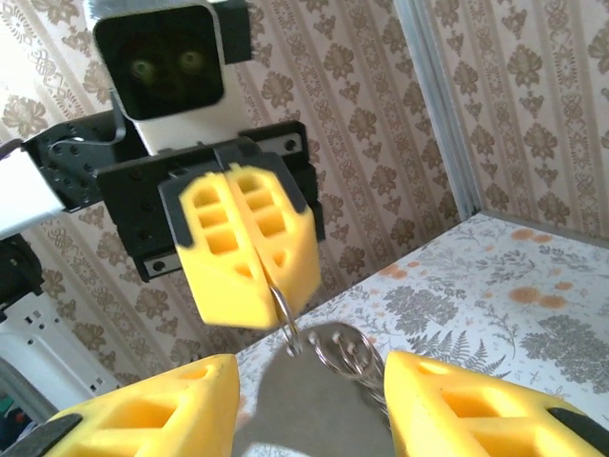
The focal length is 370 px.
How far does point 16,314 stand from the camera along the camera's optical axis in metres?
0.38

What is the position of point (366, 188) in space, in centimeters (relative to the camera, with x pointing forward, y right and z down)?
(84.0, 13.4, -9.0)

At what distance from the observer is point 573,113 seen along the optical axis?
1.888 feet

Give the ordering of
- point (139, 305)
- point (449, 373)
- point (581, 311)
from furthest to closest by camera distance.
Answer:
point (139, 305), point (581, 311), point (449, 373)

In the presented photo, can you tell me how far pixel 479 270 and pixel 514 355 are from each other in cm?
20.9

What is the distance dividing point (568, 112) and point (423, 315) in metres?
0.40

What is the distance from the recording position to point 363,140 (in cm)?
81.3

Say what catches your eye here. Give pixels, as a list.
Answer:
- keyring (283, 307)

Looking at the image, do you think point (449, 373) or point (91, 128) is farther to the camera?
point (91, 128)

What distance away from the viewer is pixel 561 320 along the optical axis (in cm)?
50.1

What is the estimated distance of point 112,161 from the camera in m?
0.24

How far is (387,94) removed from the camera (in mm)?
803

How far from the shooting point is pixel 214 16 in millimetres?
134

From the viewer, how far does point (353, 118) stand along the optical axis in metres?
0.80

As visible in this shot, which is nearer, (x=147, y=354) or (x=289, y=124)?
(x=289, y=124)

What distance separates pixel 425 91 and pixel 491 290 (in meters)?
0.46

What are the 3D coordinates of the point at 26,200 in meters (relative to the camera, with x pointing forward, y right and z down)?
(0.277, -0.212, -0.021)

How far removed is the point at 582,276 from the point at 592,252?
65 mm
